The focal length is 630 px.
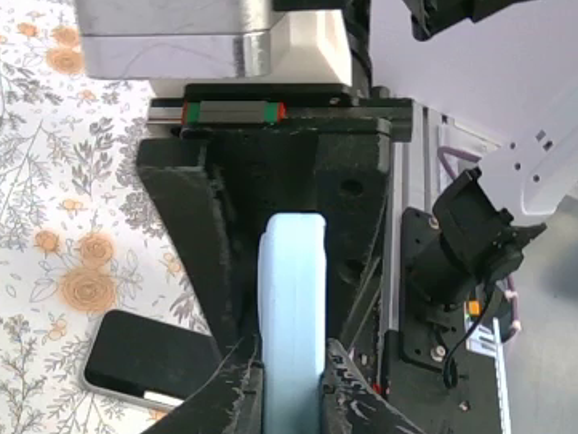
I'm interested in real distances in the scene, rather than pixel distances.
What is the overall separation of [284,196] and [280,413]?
101 mm

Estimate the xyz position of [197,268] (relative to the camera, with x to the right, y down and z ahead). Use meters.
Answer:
(-0.030, 0.017, 0.204)

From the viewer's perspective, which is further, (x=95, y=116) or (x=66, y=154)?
(x=95, y=116)

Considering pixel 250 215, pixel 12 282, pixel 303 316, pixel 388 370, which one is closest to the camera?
pixel 303 316

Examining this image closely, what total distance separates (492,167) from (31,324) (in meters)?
0.386

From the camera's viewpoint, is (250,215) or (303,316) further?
(250,215)

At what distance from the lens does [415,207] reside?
2.359 ft

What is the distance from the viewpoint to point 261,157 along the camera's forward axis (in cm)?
18.9

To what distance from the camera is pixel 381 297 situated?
0.630 meters

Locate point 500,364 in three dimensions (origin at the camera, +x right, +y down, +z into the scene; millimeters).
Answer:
(211, 147, 609)

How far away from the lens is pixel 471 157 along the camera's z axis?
824 mm

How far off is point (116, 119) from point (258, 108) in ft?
1.598

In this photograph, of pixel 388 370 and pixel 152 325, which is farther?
pixel 388 370

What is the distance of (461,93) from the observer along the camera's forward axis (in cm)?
84.8

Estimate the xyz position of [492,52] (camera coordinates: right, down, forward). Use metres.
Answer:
(0.257, -0.207, 0.803)

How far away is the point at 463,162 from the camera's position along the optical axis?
0.814m

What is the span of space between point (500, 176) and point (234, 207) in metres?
0.364

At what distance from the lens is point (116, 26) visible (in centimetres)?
13.0

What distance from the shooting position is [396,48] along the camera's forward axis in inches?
31.93

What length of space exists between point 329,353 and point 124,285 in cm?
41.5

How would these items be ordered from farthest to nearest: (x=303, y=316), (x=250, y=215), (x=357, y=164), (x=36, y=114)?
(x=36, y=114) → (x=250, y=215) → (x=357, y=164) → (x=303, y=316)

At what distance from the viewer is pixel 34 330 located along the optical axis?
1.520 ft

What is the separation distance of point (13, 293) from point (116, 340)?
86 mm
